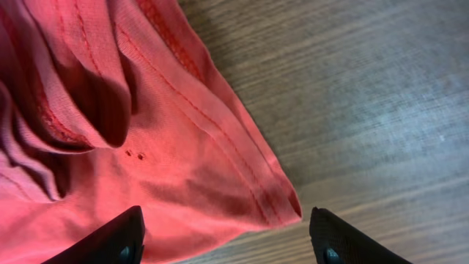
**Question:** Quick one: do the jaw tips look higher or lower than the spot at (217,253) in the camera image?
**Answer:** The jaw tips are higher in the camera image.

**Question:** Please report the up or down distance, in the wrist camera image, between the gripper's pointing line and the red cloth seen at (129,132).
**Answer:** Go 2.6 centimeters up.

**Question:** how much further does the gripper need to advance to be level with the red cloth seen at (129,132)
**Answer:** 2.6 centimeters ahead.

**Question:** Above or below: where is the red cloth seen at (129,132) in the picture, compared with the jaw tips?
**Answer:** In the picture, the red cloth seen at (129,132) is above the jaw tips.

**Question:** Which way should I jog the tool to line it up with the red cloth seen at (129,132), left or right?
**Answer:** I'd say left.

